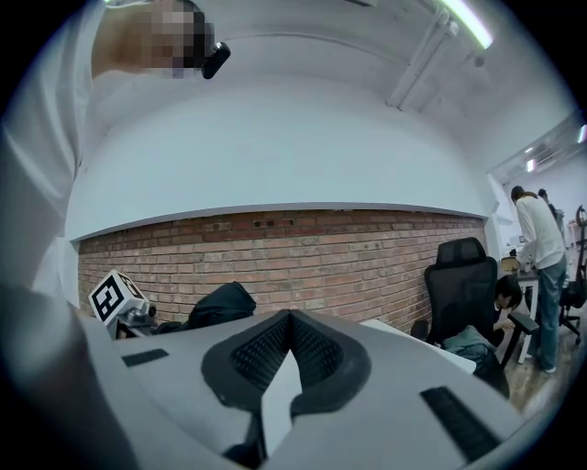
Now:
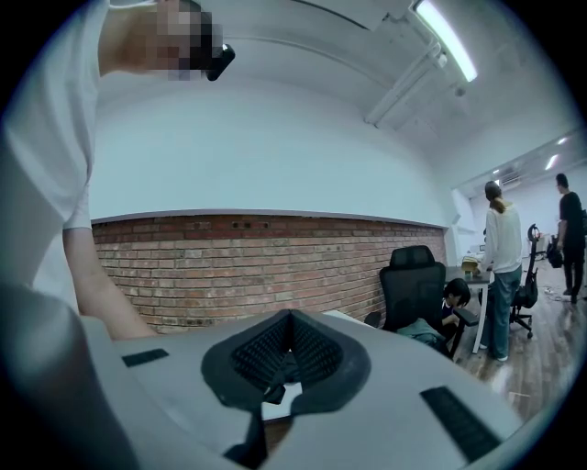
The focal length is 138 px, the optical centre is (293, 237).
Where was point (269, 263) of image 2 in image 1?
[296, 266]
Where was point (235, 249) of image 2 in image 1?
[258, 250]
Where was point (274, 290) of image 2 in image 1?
[303, 297]
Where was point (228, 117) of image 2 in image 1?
[242, 114]
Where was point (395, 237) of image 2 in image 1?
[438, 230]
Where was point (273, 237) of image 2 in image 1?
[301, 235]
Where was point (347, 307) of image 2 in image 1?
[388, 314]
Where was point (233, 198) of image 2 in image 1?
[252, 193]
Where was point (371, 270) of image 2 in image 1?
[414, 270]
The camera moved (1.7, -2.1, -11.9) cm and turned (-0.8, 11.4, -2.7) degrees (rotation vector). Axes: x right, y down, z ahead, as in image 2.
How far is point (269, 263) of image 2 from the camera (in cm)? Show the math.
In image 1: (296, 266)
Lens distortion: small
Without the rotation = (296, 266) rotated by (0.8, -11.4, 2.7) degrees = (267, 264)
Disparity in x = 267 - 269 = -2 px, too small to triangulate
Depth ≈ 83.7 cm
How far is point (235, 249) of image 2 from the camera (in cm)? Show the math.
In image 1: (258, 250)
Lens distortion: small
Without the rotation = (258, 250) rotated by (0.8, -11.4, 2.7) degrees = (226, 246)
Disparity in x = 226 - 235 = -9 px, too small to triangulate
Depth ≈ 79.6 cm
